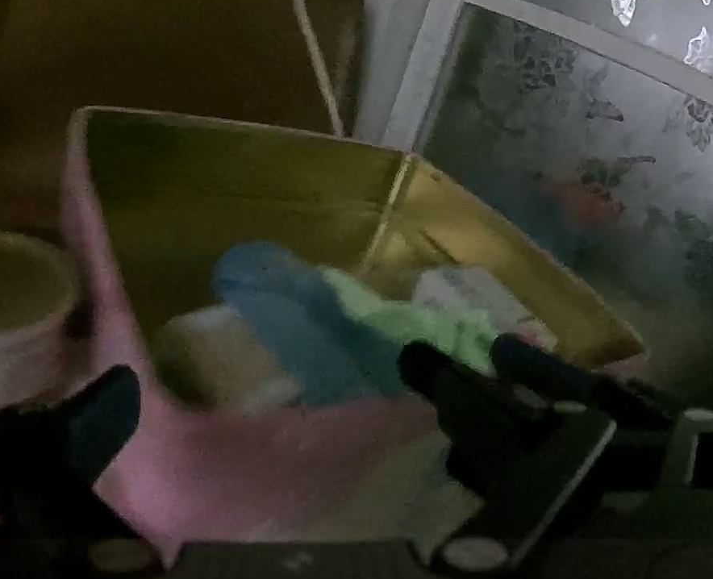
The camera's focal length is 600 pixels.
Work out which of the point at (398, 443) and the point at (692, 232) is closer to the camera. The point at (398, 443).
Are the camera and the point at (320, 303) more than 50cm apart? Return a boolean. False
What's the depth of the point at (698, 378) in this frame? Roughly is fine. 46cm.
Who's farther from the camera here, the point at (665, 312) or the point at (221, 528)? The point at (665, 312).
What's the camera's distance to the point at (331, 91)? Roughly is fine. 54cm.
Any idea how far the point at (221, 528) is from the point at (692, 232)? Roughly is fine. 43cm.
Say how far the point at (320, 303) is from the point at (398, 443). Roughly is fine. 8cm.
